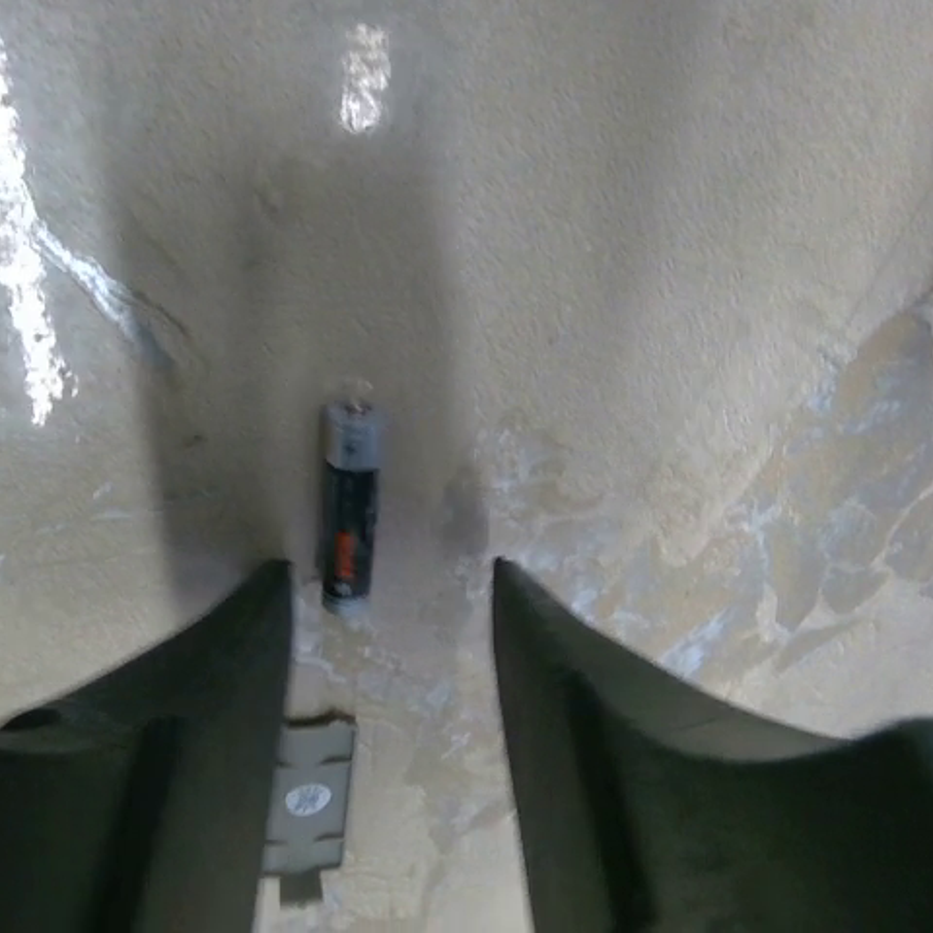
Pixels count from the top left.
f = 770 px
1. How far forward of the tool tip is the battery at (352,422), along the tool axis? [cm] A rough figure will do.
about 1 centimetre
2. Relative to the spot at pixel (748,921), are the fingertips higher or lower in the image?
higher
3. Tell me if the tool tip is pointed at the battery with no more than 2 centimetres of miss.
no
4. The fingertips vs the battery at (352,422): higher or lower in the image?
lower
